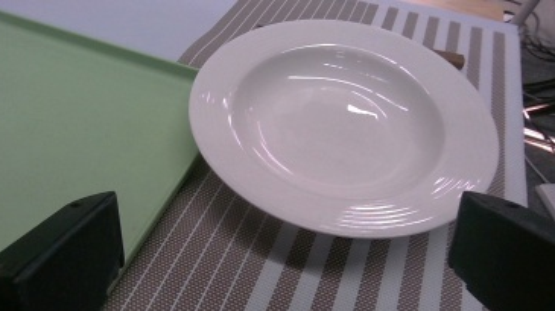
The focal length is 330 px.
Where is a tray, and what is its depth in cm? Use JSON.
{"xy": [60, 119], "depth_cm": 26.8}
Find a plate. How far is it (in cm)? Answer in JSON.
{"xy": [344, 128], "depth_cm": 26.1}
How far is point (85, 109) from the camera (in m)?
0.274
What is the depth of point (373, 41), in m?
0.283
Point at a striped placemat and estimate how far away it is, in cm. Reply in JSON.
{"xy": [245, 289], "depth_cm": 19.4}
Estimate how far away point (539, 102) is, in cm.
120.7
